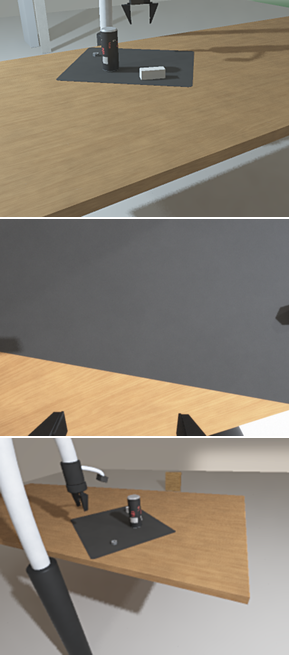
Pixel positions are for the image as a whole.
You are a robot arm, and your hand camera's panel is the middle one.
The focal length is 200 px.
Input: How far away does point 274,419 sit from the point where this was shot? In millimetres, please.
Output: The camera is 1083 millimetres from point 274,419.
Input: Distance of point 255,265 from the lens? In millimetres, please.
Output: 187 millimetres from the camera.
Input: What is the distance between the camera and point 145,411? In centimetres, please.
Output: Looks like 26 centimetres.
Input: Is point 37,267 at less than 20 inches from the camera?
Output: yes
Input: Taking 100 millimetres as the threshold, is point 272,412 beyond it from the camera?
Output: yes
